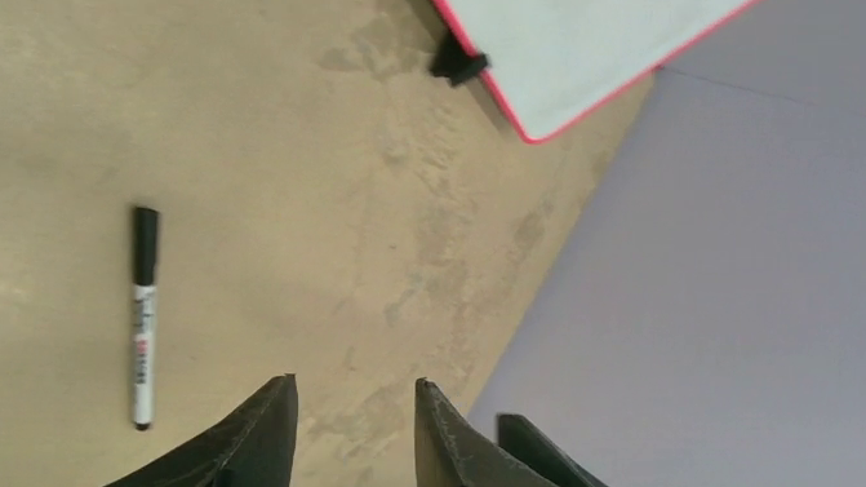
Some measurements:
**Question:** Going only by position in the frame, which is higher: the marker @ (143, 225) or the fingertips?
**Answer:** The marker @ (143, 225).

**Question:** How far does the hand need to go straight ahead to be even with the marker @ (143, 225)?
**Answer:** About 12.8 cm.

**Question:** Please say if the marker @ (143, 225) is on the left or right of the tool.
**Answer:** Left.

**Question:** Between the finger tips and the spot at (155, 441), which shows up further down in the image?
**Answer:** The spot at (155, 441).

